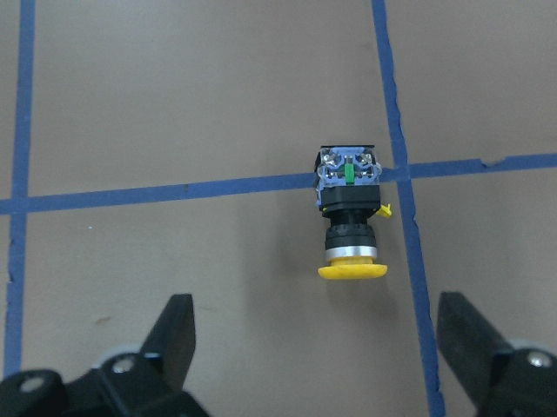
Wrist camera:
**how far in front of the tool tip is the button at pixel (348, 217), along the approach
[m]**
0.076 m

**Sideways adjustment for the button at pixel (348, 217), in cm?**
right: 2.2 cm

